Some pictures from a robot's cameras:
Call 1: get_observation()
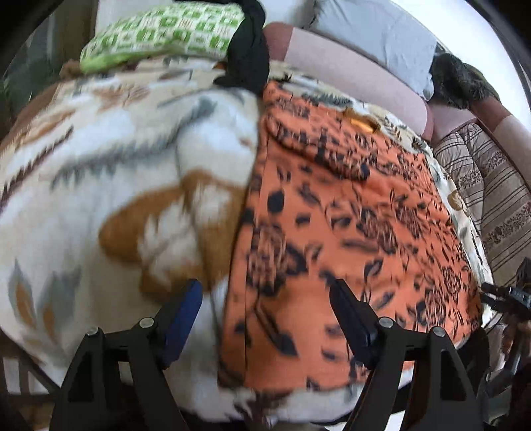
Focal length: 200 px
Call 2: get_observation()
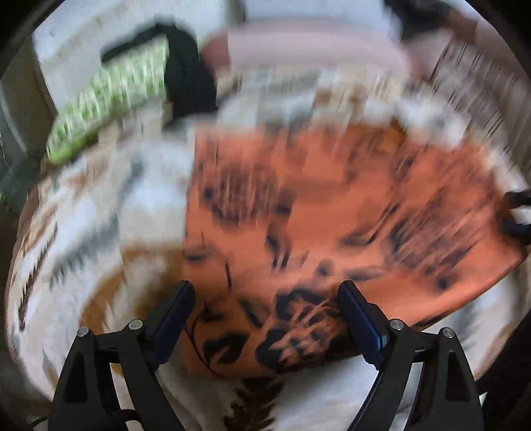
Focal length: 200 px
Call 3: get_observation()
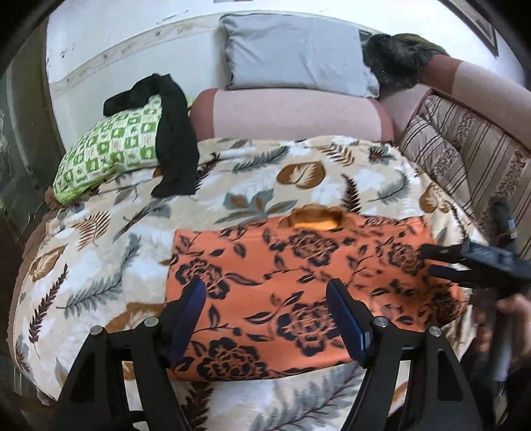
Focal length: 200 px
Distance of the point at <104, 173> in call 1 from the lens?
15.3 centimeters
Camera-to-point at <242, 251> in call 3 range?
30.6 centimeters
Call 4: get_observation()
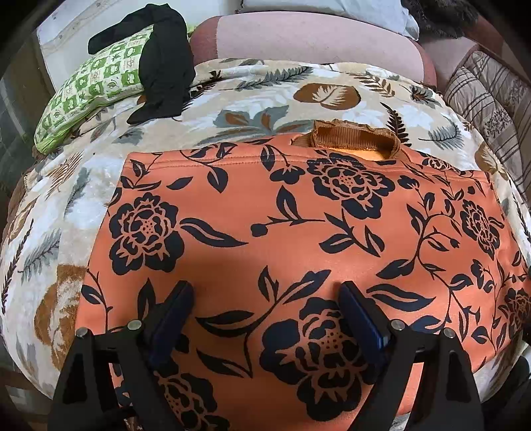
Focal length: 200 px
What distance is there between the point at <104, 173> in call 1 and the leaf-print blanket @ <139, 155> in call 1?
4.3 centimeters
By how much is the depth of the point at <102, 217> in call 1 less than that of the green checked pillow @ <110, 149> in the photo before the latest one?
28.2 centimeters
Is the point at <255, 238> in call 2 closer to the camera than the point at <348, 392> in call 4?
no
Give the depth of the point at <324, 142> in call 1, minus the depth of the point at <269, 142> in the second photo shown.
5.4 centimeters
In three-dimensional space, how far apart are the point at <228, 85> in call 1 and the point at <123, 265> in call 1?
37.3 centimeters
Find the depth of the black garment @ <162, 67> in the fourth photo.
28.9 centimeters
